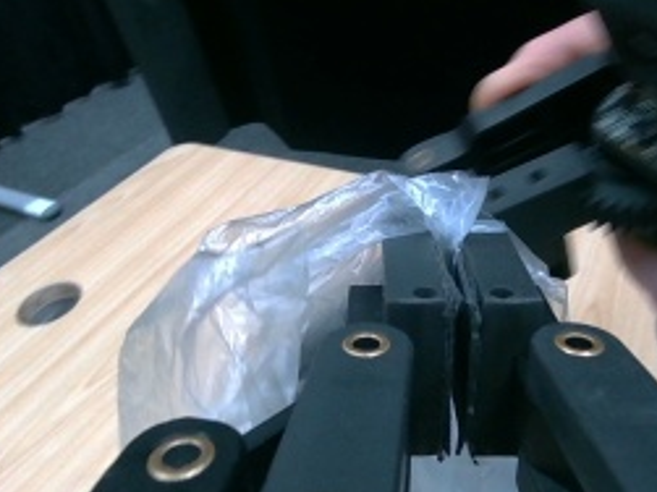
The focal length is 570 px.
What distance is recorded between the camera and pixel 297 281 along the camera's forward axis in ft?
0.39

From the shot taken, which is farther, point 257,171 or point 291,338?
point 257,171

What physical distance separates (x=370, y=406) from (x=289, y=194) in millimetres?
500

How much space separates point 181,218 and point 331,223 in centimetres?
44.8

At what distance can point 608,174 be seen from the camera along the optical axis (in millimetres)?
129

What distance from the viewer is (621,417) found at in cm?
5.8

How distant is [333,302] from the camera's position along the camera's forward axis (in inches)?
4.45

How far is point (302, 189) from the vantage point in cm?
55.9

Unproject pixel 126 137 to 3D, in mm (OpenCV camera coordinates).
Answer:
(-754, -411, 2247)

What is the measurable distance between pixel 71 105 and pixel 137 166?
746 millimetres

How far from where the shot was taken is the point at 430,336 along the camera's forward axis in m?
0.08

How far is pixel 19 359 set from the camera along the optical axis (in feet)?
1.44

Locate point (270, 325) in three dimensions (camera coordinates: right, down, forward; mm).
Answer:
(-11, 16, 116)

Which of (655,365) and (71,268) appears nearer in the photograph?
(655,365)

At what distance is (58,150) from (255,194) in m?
1.93

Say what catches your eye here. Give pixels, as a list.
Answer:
- plastic bag (270, 289)

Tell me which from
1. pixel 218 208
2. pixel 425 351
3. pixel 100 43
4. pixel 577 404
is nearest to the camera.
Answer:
pixel 577 404

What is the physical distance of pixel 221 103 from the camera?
1542 millimetres
